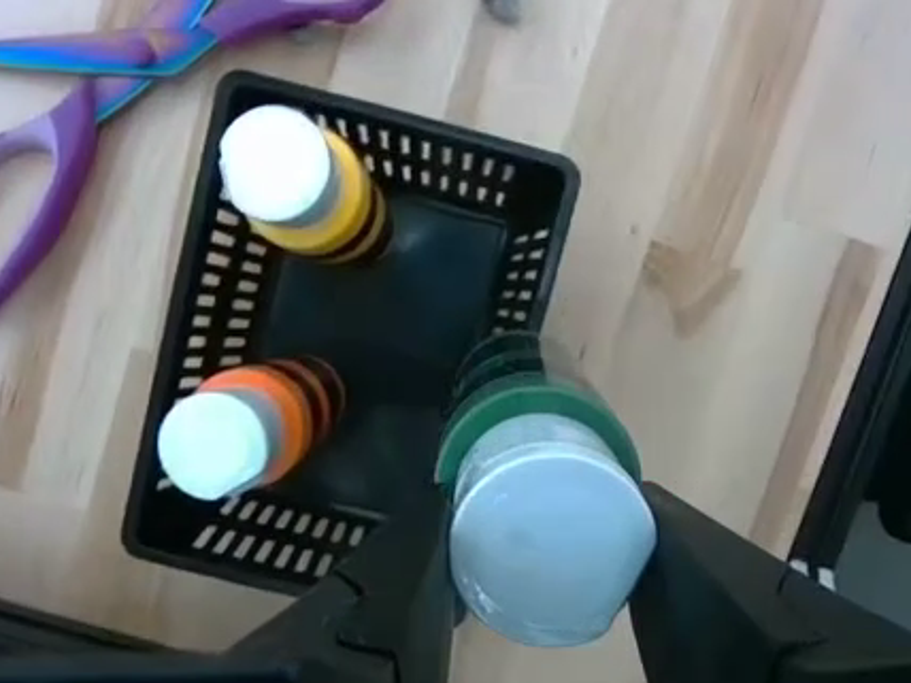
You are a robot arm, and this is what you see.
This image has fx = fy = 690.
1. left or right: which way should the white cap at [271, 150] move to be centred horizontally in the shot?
Right
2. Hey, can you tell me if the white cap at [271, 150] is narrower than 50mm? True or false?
True
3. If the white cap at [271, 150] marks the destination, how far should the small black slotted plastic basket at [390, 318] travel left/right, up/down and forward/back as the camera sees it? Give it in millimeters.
Left by 14mm; up by 28mm; back by 103mm
